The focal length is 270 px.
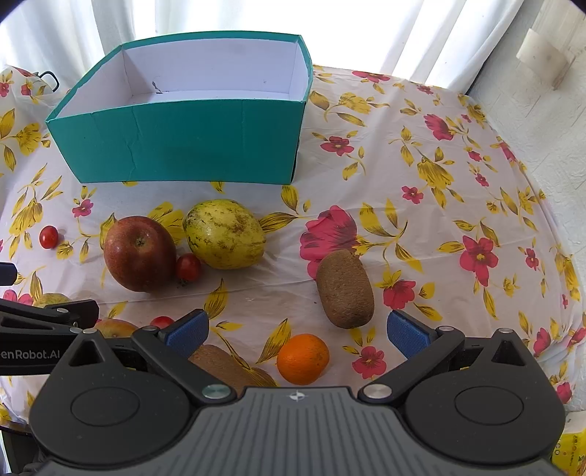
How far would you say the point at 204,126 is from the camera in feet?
0.725

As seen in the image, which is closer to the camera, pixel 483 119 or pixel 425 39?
pixel 425 39

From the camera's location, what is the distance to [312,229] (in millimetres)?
278

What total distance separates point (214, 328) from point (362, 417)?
7.71 inches

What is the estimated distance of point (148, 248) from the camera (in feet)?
0.646

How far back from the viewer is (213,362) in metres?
0.180

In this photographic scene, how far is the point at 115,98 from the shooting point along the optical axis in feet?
1.053

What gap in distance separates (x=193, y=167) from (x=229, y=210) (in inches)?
3.75

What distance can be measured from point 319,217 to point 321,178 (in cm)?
5.6

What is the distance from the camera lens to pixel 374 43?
42.1cm

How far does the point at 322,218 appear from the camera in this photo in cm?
28.6

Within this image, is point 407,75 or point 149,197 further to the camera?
point 407,75

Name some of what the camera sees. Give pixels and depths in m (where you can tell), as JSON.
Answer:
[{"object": "flowered tablecloth", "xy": [440, 183], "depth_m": 0.347}, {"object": "white wall", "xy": [556, 110]}]

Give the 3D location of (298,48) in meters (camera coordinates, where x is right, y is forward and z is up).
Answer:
(0.002, 0.308, 0.275)

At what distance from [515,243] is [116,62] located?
0.675 m

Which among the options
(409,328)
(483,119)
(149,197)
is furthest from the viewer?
(483,119)

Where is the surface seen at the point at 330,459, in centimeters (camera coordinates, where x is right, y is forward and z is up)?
(0.6, 3.7, -3.7)

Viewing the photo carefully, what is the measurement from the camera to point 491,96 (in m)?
0.460
